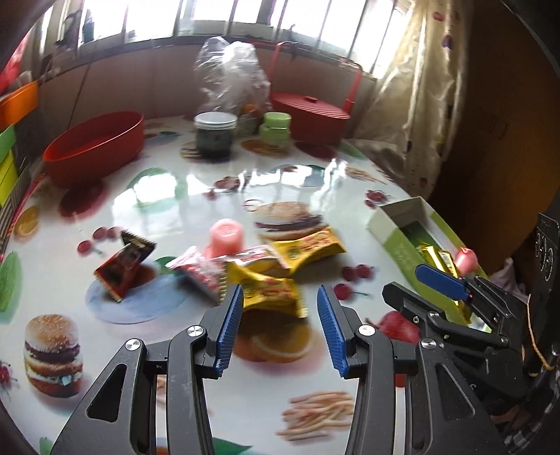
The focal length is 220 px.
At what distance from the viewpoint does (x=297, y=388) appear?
0.14m

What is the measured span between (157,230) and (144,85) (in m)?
0.45

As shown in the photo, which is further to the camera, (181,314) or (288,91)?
(288,91)

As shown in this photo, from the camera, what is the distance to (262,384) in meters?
0.14

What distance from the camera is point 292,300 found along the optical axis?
17.3cm

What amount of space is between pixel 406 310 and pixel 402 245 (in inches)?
5.23

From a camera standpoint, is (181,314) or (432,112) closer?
(181,314)

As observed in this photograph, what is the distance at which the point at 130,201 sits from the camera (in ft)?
0.74

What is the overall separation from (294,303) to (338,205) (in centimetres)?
18.0

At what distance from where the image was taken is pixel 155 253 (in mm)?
189

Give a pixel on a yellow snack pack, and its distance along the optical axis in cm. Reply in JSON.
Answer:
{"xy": [269, 291], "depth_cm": 15.8}

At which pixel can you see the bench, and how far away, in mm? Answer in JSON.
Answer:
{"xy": [217, 189], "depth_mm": 273}

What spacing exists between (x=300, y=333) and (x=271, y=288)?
51 mm

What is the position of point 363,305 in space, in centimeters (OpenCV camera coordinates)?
(8.8, 7.2, 20.0)

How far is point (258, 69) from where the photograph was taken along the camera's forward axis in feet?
1.17

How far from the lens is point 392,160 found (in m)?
0.64

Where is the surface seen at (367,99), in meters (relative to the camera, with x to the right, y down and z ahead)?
(0.348, -0.530, 0.665)

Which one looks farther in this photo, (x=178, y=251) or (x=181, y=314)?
(x=178, y=251)

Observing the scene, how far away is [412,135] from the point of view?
57.7 centimetres
